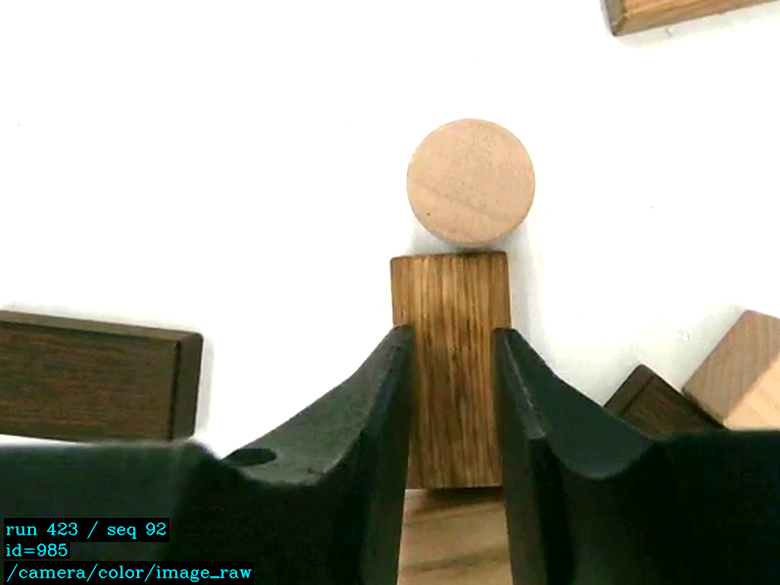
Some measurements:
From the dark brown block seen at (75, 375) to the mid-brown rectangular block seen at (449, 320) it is 9.7 centimeters.
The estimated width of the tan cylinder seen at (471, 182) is 2.9 centimeters.
